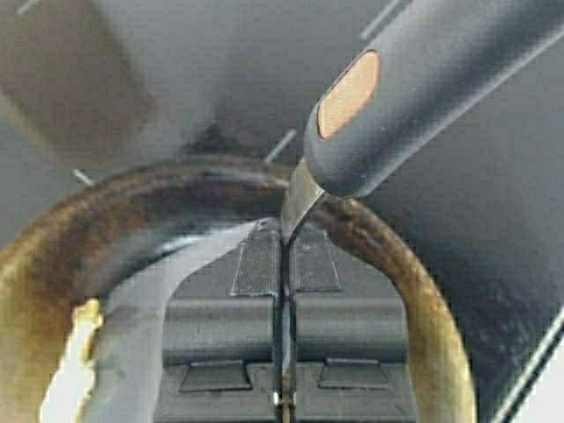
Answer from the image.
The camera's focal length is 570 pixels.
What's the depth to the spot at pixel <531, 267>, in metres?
0.273 m
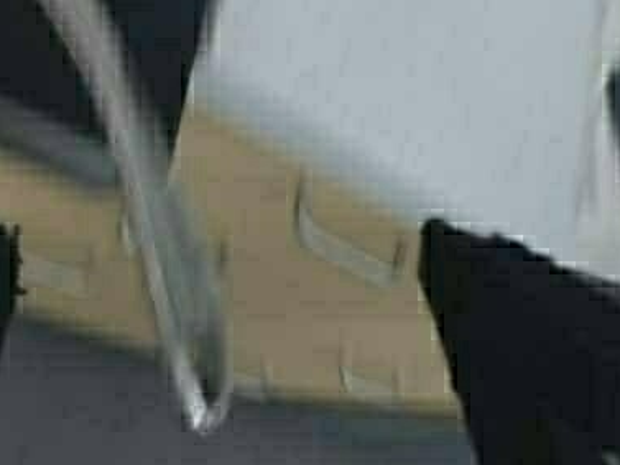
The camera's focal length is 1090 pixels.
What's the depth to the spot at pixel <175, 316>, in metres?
0.311 m
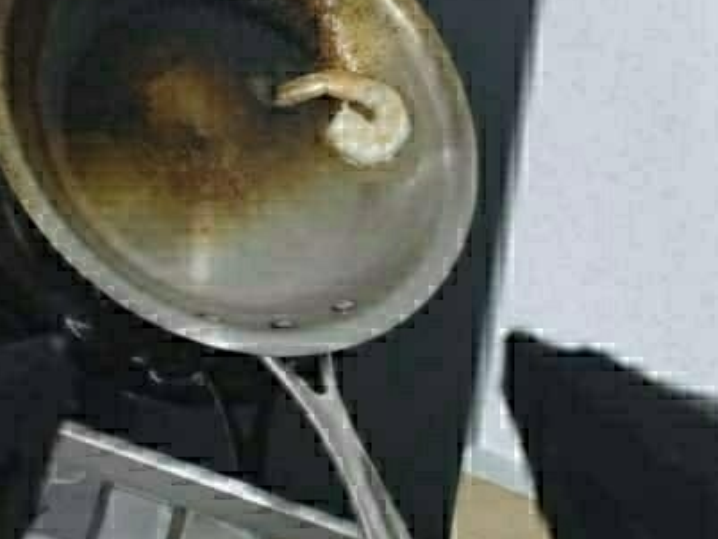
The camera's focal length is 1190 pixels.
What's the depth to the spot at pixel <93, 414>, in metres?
0.457 m
